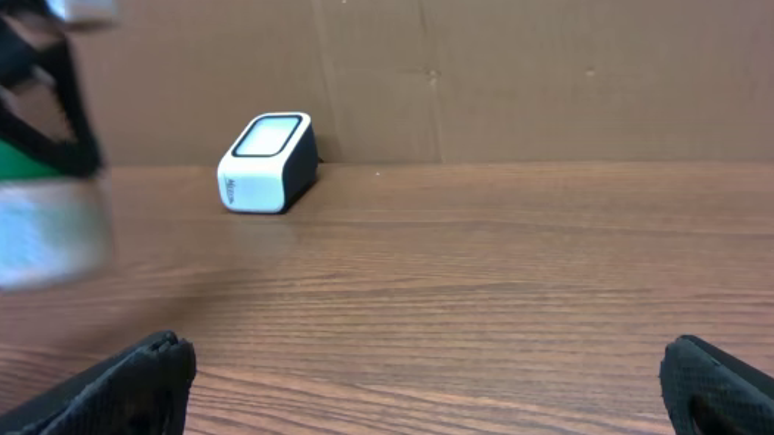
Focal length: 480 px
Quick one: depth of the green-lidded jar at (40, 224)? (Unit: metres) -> approximately 0.259 meters
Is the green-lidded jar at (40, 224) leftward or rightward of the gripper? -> left
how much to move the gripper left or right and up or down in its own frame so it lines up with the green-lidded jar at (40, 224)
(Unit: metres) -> 0.218 meters left, 0.057 meters down
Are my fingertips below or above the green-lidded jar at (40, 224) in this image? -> below
